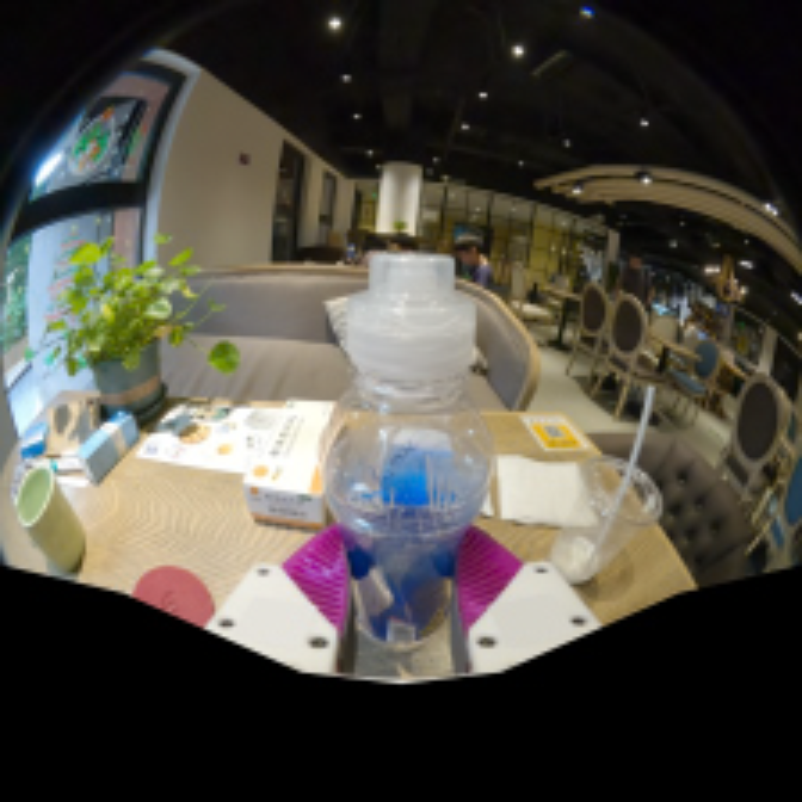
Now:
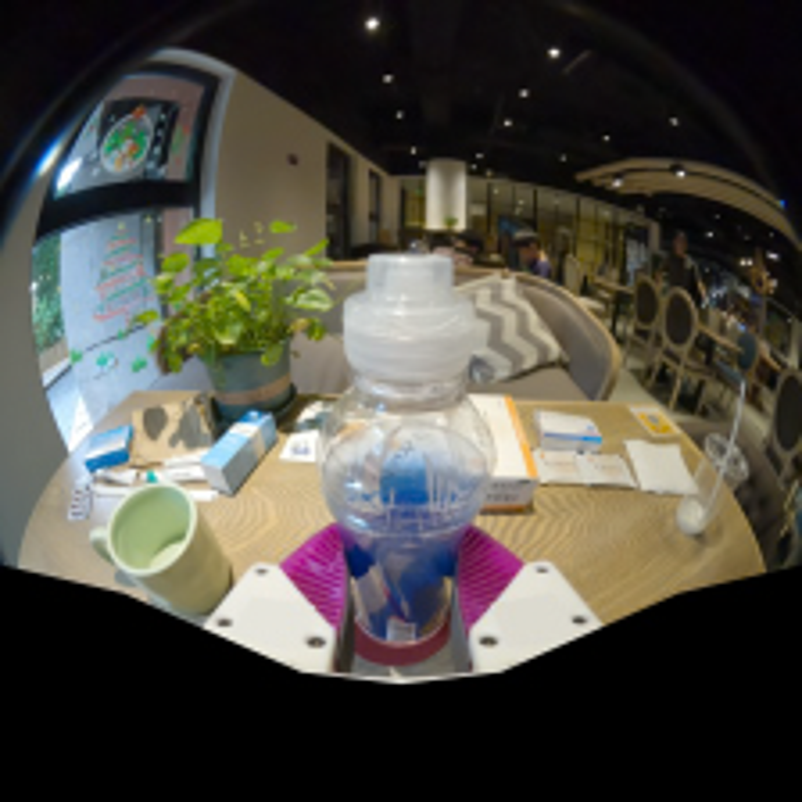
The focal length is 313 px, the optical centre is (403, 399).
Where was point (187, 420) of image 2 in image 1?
[83, 418]
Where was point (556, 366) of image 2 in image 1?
[477, 372]
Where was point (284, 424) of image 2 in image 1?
[149, 424]
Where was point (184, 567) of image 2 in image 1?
[45, 527]
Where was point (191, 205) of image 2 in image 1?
[139, 206]
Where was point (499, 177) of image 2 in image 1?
[455, 182]
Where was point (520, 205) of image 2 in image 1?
[477, 212]
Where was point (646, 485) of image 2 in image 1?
[508, 512]
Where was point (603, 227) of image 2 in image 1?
[559, 235]
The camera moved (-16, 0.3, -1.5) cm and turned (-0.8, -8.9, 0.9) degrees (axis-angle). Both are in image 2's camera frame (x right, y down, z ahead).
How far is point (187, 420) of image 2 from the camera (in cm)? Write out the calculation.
In image 1: (83, 418)
Lens distortion: too large to triangulate
Depth ≈ 38.1 cm
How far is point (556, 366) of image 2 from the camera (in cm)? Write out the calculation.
In image 1: (477, 372)
Lens distortion: too large to triangulate
Depth ≈ 113.9 cm
